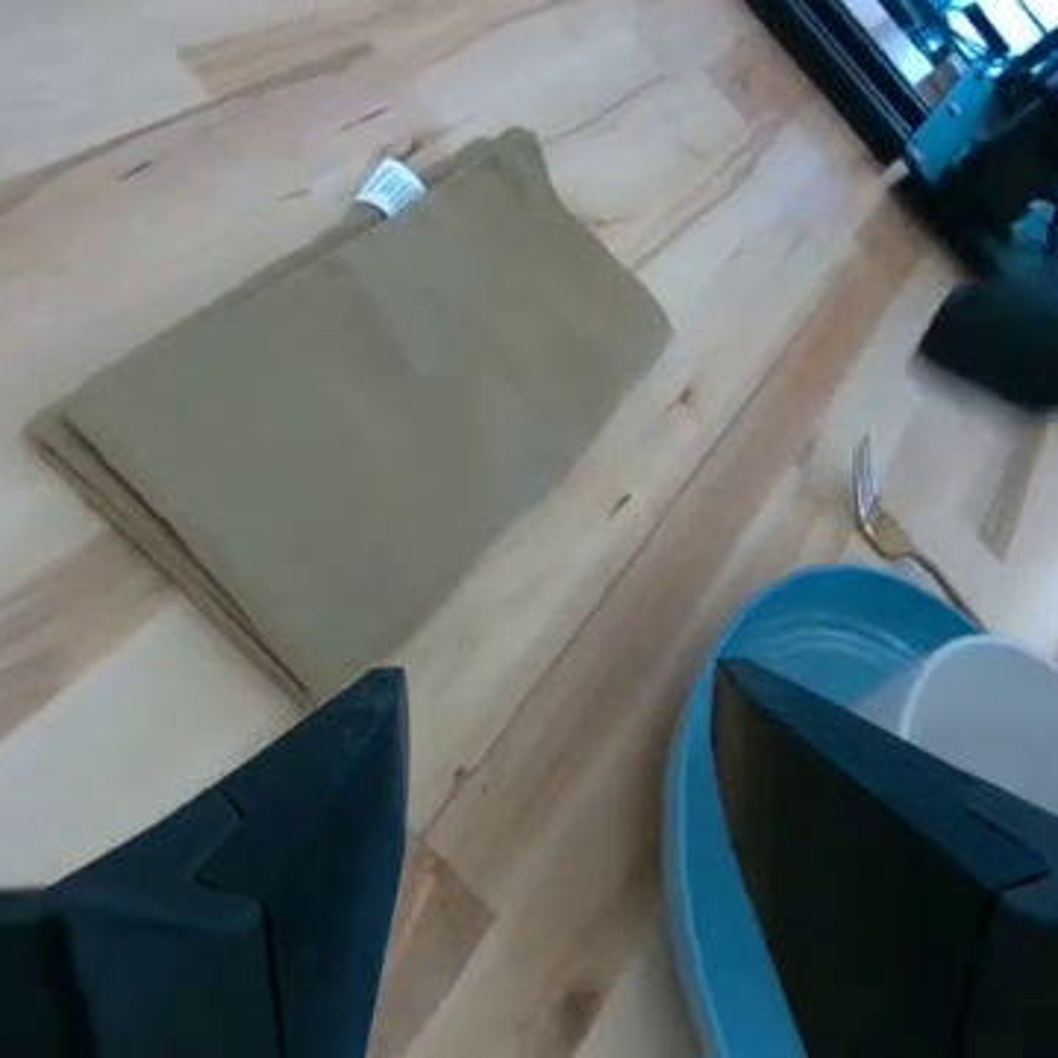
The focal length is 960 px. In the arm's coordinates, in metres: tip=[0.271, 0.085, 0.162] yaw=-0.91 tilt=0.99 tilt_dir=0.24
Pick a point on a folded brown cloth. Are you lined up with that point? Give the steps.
Folded brown cloth: pixel (374, 398)
Going straight down, the gripper lands at: (158, 905)
Error right in the picture ~ 0.039 m
Error up in the picture ~ 0.158 m
Picture right, in the arm's axes = (cos(yaw), sin(yaw)) = (cos(-0.91), sin(-0.91)) = (0.614, -0.790)
Picture up, in the arm's axes = (-sin(yaw), cos(yaw)) = (0.790, 0.614)
Move = error right * picture right + error up * picture up = 0.039 * (0.614, -0.790) + 0.158 * (0.790, 0.614) = (0.149, 0.066) m
Goal = tip + move = (0.271, 0.085) + (0.149, 0.066) = (0.420, 0.151) m
Length of the move = sqrt(0.149**2 + 0.066**2) = 0.163 m
Lined up (within 0.02 m)? 0.163 >= 0.02, so no
